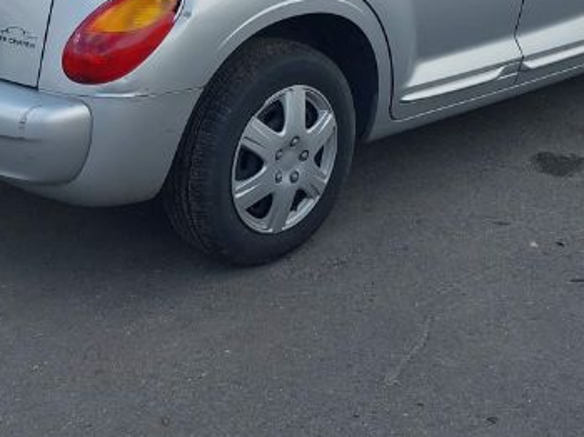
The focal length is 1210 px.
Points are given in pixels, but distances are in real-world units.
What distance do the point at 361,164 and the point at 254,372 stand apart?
174 centimetres

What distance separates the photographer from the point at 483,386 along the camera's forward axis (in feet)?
11.2

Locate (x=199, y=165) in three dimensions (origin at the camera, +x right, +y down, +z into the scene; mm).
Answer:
(-281, -159, 3650)

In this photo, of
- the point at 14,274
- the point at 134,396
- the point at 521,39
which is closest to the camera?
the point at 134,396

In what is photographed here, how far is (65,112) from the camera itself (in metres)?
3.31

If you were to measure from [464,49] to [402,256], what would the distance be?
0.87 meters

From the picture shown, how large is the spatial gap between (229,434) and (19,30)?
1261mm

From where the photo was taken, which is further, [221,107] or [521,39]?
[521,39]

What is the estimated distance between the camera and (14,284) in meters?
3.84

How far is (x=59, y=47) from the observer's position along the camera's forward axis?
330 centimetres

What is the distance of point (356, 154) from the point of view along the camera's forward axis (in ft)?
16.7

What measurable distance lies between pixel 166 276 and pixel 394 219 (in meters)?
0.96

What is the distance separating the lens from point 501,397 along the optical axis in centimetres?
335

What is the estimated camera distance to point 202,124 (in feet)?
11.9

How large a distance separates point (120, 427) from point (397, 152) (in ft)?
7.65

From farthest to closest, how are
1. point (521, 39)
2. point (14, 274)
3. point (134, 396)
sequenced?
1. point (521, 39)
2. point (14, 274)
3. point (134, 396)

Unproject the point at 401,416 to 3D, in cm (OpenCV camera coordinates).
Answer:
(28, 52, 325)

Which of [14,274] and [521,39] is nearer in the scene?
[14,274]

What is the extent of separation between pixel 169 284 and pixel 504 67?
1.65 meters

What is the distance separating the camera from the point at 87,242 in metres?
4.15

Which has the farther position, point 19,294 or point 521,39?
point 521,39

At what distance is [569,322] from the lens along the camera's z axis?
3761 mm

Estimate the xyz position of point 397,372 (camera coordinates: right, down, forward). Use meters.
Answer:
(0.29, 0.43, 3.45)
